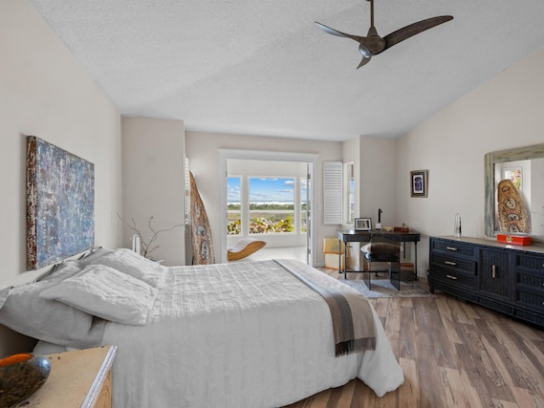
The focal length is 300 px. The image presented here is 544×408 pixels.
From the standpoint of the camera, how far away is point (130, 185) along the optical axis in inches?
159

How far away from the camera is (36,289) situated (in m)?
1.55

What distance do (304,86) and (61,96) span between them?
240cm

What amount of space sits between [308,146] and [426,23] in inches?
135

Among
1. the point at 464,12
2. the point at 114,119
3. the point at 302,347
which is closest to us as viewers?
the point at 302,347

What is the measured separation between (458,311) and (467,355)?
1.12 meters

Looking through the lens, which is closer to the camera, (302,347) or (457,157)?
(302,347)

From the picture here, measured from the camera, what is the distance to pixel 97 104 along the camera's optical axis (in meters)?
3.00

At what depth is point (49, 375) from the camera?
1.06 m

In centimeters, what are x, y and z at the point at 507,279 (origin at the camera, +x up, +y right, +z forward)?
(-78, 244, 304)

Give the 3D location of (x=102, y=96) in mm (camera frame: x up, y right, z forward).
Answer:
(1122, -1753, 3172)

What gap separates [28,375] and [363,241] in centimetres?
442

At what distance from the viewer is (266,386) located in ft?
5.71

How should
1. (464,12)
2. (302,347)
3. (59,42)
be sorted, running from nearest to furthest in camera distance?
1. (302,347)
2. (59,42)
3. (464,12)

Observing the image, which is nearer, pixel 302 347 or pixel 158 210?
pixel 302 347

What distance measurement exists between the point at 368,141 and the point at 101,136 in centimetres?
401

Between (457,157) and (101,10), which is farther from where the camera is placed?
(457,157)

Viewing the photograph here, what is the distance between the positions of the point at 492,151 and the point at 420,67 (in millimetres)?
1432

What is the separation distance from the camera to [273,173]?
8119mm

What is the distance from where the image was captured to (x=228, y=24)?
243 cm

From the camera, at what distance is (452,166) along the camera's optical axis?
4.23m

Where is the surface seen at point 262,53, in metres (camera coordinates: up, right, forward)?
(1.45, -0.09, 2.89)

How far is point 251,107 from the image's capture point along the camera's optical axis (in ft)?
12.9
